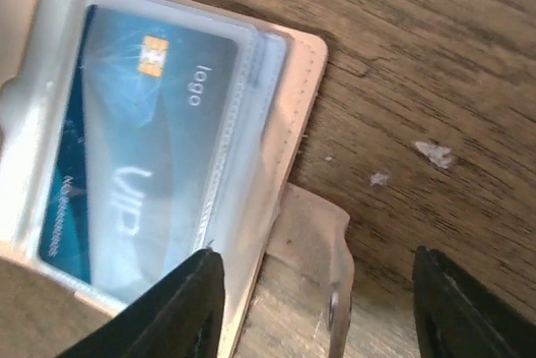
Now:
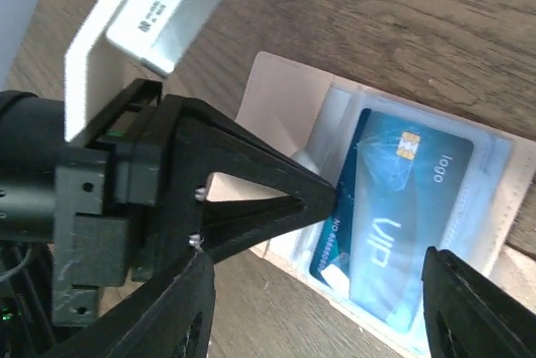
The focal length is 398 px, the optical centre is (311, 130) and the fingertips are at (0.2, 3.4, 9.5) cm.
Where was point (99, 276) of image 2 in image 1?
out of view
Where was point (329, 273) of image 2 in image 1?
[65, 253]
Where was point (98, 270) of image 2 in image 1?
out of view
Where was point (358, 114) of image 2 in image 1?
[83, 16]
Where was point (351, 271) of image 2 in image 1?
[93, 247]
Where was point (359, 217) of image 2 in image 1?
[96, 169]
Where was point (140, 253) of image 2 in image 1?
out of view
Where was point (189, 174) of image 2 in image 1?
out of view
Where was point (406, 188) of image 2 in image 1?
[154, 119]
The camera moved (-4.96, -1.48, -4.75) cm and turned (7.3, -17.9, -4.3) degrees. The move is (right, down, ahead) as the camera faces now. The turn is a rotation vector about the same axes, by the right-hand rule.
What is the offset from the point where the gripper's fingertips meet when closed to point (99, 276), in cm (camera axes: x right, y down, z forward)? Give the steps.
In image 1: out of view, so can't triangulate
Estimated depth ≈ 12.6 cm
Right of the camera = (x − centre x) × depth / focal length = (99 − 311) × 12.6 / 398 = -6.7 cm
Down from the camera = (y − centre y) × depth / focal length = (276 − 130) × 12.6 / 398 = 4.6 cm
Offset = (right, down, depth) − fingertips = (-6.7, 4.6, 12.6) − (0.2, 3.4, 9.5) = (-6.9, 1.2, 3.1) cm
Between the fingers? no
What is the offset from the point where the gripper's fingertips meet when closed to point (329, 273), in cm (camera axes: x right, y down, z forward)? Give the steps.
In image 1: (65, 253)
Lens distortion: small
Without the rotation = (65, 253) rotated by (-7.3, 17.9, 4.3) degrees = (198, 278)
Shift in x = 198 − 329 = -131 px
Pixels from centre = 198 − 311 = -113 px
Depth = (focal length × move right − pixels from centre × move ahead) / shift = (398 × (-4.96) − (-113) × (-4.75)) / (-131) = (-1974.08 − 536.75) / (-131) = -2510.83 / (-131) = 19.2 cm
Right of the camera = (x − centre x) × depth / focal length = (329 − 311) × 19.2 / 398 = 0.9 cm
Down from the camera = (y − centre y) × depth / focal length = (273 − 130) × 19.2 / 398 = 6.9 cm
Offset = (right, down, depth) − fingertips = (0.9, 6.9, 19.2) − (0.2, 3.4, 9.5) = (0.7, 3.5, 9.7) cm
Between the fingers? no
